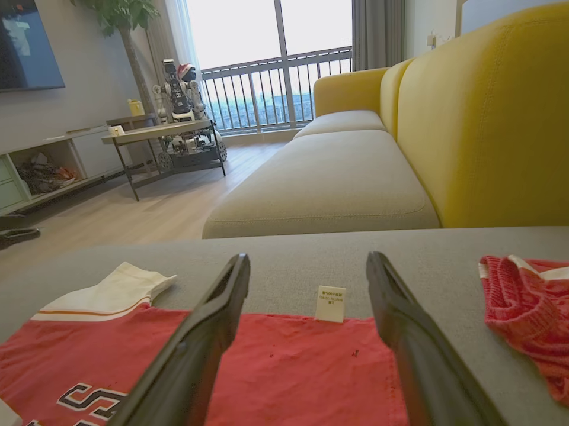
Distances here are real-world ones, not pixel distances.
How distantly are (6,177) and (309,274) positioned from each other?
2403 millimetres

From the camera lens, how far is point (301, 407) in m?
0.197

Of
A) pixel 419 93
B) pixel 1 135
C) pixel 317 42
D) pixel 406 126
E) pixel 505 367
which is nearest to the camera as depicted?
pixel 505 367

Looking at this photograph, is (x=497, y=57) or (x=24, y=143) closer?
(x=497, y=57)

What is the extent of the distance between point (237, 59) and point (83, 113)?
6.686ft

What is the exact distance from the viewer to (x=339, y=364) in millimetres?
223

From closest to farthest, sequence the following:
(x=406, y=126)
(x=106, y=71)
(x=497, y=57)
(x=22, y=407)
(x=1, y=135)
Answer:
(x=22, y=407)
(x=497, y=57)
(x=406, y=126)
(x=1, y=135)
(x=106, y=71)

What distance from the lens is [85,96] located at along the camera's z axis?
2.865m

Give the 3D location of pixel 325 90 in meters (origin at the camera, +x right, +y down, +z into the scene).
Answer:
(0.388, -1.157, 2.834)

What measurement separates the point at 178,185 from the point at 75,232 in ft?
2.836

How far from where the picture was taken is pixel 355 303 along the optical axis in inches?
11.33

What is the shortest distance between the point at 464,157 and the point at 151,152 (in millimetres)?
3161

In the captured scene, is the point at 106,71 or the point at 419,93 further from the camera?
the point at 106,71

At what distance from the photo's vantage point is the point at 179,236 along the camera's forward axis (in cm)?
153.5

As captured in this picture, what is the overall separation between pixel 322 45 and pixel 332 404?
4.151m

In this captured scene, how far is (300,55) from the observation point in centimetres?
379.8

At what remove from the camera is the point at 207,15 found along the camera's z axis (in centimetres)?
391.0

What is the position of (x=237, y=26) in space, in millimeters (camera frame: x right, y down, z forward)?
(-577, -2342, 3867)

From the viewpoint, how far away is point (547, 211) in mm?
491

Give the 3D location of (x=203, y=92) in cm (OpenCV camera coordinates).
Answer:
(-110.8, -165.3, 421.1)

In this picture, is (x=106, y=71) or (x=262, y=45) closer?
(x=106, y=71)

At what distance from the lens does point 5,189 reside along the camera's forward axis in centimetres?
190.6

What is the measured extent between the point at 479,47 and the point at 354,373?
0.582 m
